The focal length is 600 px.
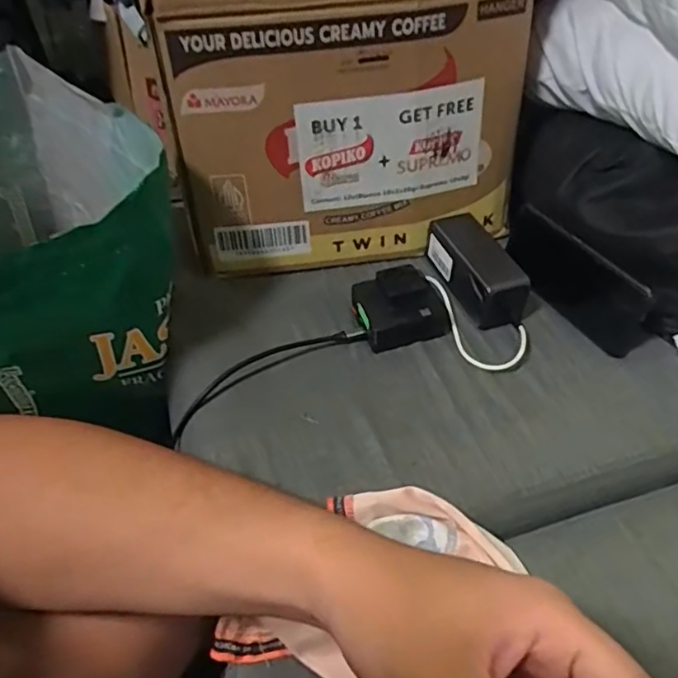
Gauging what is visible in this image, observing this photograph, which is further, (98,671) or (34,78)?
(34,78)

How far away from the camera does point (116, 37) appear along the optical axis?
767mm

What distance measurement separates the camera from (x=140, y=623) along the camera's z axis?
352mm

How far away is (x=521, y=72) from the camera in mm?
600

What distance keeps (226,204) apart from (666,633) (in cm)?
50.6

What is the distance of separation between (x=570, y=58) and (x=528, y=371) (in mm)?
317

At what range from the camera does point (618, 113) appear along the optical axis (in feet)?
1.840

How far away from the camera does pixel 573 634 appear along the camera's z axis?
208 millimetres

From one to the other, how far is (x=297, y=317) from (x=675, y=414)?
355 millimetres

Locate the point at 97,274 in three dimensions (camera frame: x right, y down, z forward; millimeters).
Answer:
(-190, -51, 476)

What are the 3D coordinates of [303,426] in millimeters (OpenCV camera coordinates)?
(-30, 74, 511)

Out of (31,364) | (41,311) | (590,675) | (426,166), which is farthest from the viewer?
(426,166)

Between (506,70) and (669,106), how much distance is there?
153 millimetres

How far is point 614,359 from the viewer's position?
57.3 cm

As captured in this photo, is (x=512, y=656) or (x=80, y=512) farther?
(x=80, y=512)

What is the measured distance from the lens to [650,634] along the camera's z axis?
15.31 inches

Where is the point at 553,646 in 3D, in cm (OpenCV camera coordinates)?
(7.4, 10.6, 20.7)

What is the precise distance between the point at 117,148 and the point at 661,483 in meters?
0.567

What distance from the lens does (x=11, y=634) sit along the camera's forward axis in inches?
13.11

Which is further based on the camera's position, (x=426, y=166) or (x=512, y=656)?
(x=426, y=166)

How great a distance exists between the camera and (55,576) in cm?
30.3

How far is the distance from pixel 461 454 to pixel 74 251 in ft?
1.109

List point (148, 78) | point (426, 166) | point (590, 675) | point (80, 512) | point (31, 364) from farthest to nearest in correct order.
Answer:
point (148, 78) > point (426, 166) > point (31, 364) > point (80, 512) > point (590, 675)
